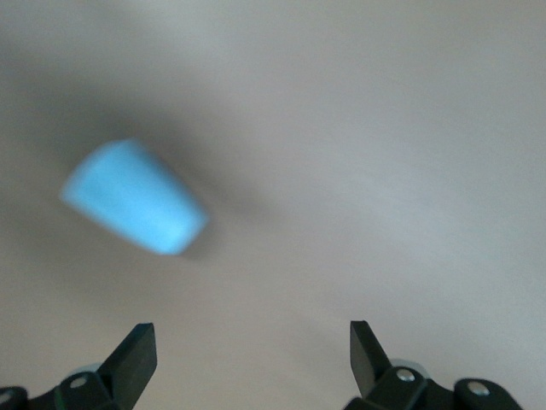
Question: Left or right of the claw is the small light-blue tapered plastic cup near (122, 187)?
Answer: left

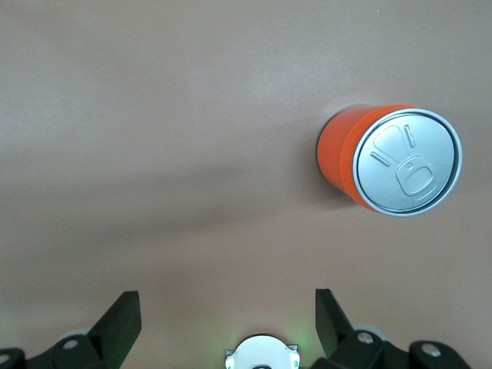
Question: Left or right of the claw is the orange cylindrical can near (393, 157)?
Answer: right

